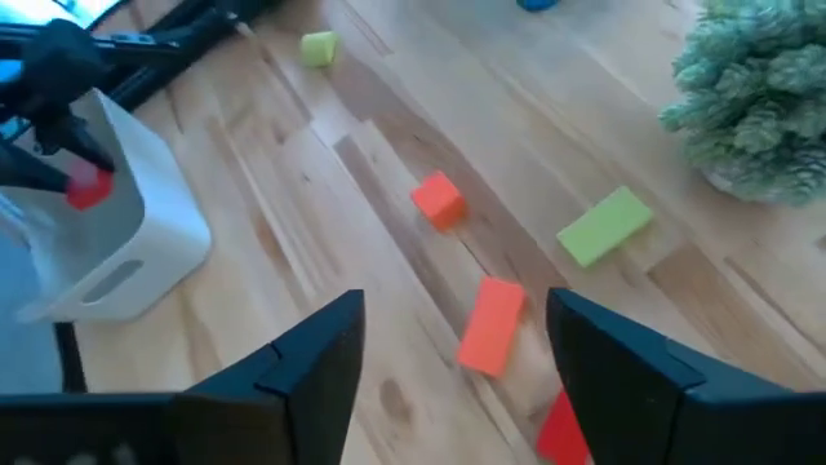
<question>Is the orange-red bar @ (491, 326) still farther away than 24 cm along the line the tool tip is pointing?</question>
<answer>Nope</answer>
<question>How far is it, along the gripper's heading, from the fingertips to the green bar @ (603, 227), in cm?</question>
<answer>17.7 cm</answer>
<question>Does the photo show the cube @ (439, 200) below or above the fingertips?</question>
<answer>Above</answer>
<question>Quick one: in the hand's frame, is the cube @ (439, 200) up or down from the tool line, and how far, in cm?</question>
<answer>Down: 3.2 cm</answer>
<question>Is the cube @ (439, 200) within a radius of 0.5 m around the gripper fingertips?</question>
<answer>Yep</answer>
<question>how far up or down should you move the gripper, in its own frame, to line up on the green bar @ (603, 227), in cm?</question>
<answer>Down: 4.3 cm</answer>
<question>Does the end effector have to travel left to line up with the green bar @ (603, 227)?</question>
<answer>Nope</answer>
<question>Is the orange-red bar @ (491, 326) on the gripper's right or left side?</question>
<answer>Right</answer>
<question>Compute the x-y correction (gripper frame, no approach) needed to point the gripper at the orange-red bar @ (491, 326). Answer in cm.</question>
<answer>Right: 3.5 cm, then down: 9.8 cm</answer>
